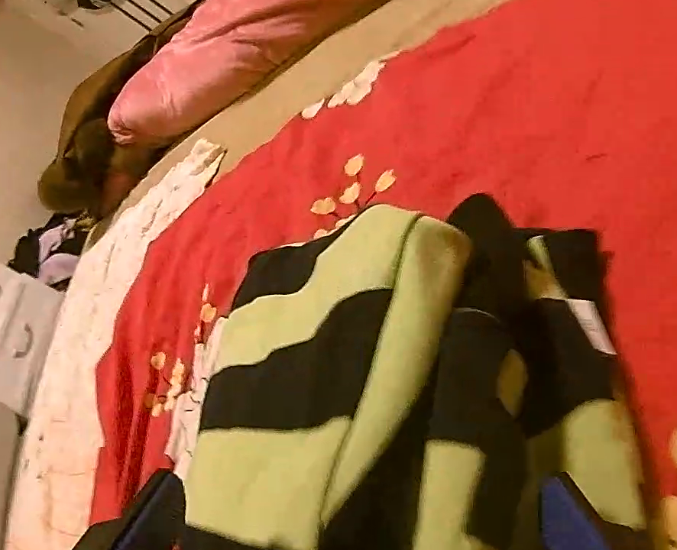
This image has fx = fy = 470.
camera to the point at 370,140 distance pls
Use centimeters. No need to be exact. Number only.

35

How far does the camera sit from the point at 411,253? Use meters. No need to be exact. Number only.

0.15

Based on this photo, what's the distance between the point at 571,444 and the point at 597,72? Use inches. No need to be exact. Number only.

9

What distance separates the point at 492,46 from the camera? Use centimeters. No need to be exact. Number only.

31

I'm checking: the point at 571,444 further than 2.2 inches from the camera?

Yes

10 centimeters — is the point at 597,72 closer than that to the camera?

No

